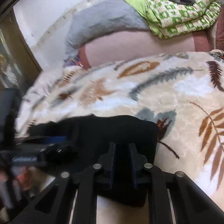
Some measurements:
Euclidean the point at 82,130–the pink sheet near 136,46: 492 mm.
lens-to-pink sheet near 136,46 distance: 464 mm.
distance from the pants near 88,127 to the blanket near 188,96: 216 mm.
